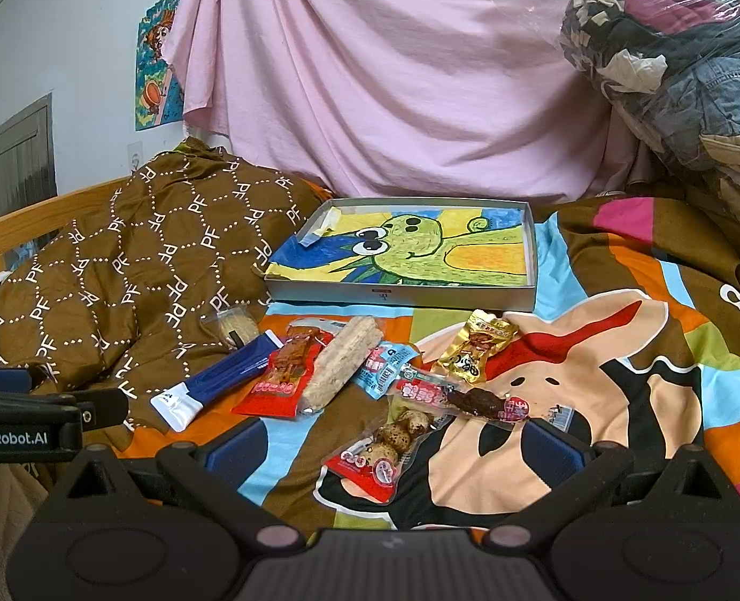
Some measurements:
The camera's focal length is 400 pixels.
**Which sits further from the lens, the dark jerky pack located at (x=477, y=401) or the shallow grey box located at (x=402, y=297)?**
shallow grey box

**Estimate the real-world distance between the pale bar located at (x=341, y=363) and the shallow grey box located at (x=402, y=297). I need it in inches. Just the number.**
5.1

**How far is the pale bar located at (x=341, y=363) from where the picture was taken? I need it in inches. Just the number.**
15.3

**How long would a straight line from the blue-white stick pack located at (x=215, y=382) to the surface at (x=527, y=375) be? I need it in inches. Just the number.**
12.3

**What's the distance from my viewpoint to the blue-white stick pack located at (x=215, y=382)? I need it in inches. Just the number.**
15.1

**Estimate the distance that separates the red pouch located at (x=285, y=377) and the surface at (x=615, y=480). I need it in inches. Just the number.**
13.8

